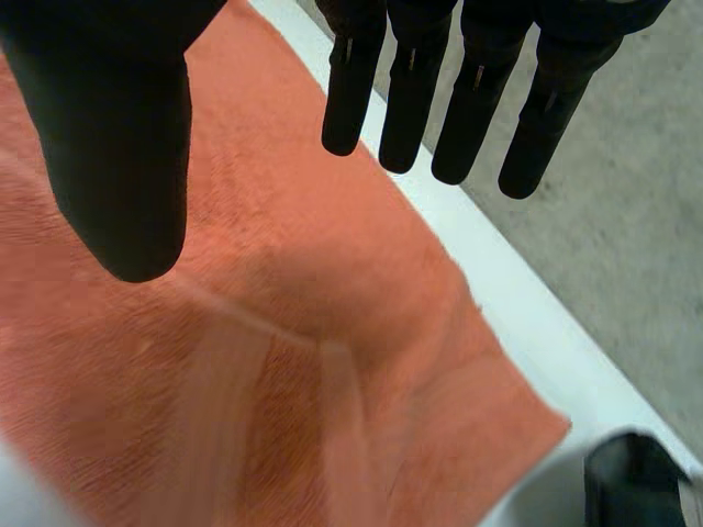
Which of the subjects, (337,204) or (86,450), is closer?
(86,450)

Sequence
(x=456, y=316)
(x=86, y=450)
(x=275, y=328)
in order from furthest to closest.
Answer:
(x=456, y=316)
(x=275, y=328)
(x=86, y=450)

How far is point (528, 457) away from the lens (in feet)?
0.837

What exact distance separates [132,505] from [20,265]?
10.3 centimetres

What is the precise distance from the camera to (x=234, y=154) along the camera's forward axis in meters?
0.284

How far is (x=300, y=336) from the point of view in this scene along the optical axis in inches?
8.65

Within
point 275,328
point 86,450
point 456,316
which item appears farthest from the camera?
point 456,316

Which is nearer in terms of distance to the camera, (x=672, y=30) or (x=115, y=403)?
(x=115, y=403)

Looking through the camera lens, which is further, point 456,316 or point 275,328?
point 456,316

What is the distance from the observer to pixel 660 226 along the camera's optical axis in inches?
16.36

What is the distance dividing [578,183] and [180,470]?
0.449m

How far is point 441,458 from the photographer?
220 mm

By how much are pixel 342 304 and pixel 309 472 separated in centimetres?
9.6

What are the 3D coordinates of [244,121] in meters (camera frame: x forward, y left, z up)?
(0.312, 0.074, 0.100)

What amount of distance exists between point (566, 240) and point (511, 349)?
0.607ft

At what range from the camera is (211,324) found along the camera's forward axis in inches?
7.74

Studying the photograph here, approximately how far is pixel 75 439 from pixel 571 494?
28.3 centimetres

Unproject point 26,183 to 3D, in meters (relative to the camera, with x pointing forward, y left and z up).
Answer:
(0.193, 0.145, 0.034)

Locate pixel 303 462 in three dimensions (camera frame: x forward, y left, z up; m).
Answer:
(0.180, 0.018, -0.085)

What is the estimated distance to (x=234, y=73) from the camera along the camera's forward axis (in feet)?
1.131

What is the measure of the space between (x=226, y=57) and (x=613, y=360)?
1.564 ft

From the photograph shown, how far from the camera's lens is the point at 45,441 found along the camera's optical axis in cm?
14.0

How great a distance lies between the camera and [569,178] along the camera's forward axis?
45.3cm
